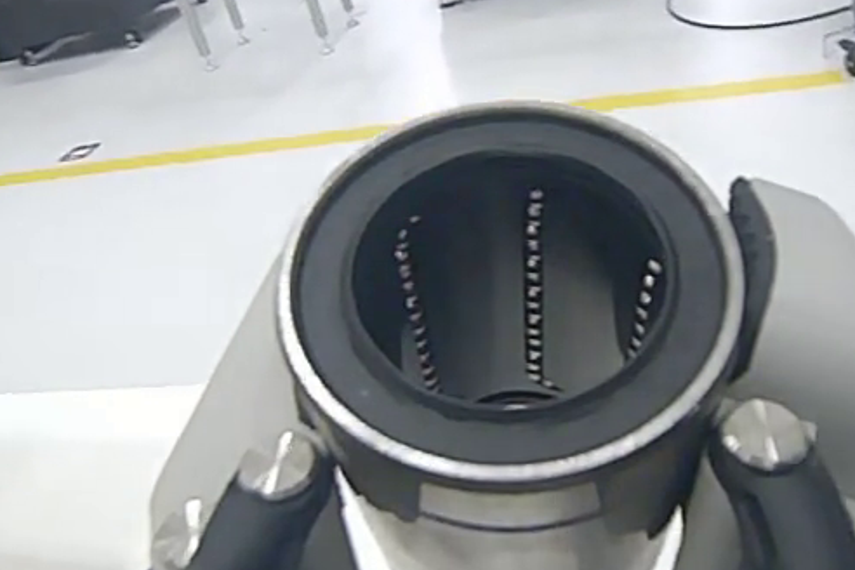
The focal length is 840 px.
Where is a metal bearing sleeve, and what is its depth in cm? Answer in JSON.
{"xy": [516, 496], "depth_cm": 8.0}
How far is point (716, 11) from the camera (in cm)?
271.8
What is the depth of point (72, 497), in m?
0.547
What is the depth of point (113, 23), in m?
3.639
